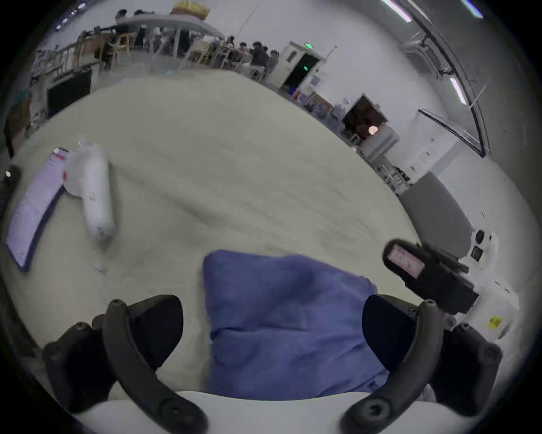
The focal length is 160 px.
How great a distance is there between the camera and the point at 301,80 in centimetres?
492.5

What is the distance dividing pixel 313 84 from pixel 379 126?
11.494ft

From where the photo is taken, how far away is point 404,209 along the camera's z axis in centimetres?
128.3

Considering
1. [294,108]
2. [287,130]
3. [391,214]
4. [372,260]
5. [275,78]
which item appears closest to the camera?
[372,260]

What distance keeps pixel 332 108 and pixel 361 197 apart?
645.0 centimetres

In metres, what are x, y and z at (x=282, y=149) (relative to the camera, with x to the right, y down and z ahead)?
(0.029, -0.169, 0.376)

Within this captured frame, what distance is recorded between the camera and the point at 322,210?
310 millimetres

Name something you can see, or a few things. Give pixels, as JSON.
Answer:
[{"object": "white controller", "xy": [92, 190]}, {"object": "lit tablet", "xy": [33, 205]}]

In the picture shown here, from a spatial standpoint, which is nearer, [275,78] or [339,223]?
[339,223]

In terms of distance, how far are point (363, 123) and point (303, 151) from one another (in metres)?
7.807

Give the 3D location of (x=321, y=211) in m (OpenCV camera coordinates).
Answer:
(0.099, -0.012, 0.305)

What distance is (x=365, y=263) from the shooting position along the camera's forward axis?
294 millimetres

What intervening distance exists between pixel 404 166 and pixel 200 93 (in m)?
9.429

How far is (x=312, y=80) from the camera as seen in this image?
177.12 inches

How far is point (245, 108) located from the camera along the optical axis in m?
0.427

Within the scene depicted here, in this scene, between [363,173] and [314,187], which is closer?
[314,187]

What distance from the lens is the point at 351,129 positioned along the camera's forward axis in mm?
6185

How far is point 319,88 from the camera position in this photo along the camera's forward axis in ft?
15.692
